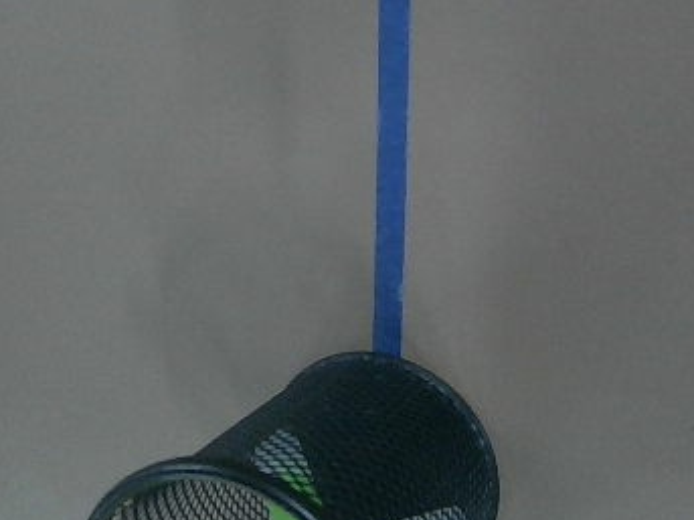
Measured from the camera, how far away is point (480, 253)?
278mm

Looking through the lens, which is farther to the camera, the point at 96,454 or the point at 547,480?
the point at 96,454

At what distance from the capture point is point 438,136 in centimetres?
27.5

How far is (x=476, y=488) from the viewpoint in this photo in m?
0.280

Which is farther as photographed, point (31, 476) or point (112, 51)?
point (31, 476)

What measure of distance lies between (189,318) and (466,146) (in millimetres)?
119

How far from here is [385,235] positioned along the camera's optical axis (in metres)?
0.290

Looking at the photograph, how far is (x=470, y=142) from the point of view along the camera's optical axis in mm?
272

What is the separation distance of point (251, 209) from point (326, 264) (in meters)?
0.031

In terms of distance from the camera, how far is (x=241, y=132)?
0.995 feet

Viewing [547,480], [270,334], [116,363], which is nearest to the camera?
[547,480]

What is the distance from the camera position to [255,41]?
0.294 m

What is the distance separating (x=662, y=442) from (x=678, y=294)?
44 millimetres

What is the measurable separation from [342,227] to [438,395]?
6.0 centimetres

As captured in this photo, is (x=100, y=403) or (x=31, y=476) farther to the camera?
(x=31, y=476)

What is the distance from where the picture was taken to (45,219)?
34.6 centimetres

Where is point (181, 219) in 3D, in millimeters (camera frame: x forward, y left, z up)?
(321, 56, 14)

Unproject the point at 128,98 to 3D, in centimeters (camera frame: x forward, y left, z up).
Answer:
(31.9, 7.4, 5.5)

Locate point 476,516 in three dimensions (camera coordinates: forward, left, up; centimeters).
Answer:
(28.0, -3.9, -7.6)

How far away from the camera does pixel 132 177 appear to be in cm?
32.5

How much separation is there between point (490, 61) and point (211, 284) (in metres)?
0.123

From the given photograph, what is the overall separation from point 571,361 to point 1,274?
0.217 meters

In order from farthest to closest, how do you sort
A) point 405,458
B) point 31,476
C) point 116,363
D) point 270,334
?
point 31,476 > point 116,363 > point 270,334 > point 405,458
